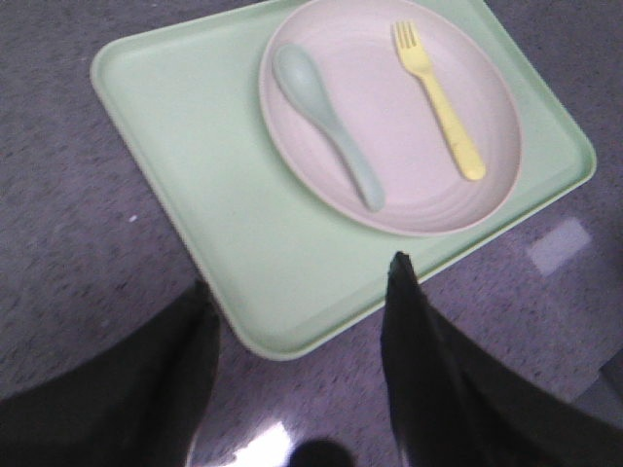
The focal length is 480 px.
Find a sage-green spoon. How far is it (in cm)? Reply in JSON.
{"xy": [297, 73], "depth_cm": 37.7}
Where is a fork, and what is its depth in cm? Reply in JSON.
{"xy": [414, 57], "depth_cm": 43.8}
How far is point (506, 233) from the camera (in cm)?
40.3
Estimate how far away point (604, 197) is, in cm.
44.6
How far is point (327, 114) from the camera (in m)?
0.380
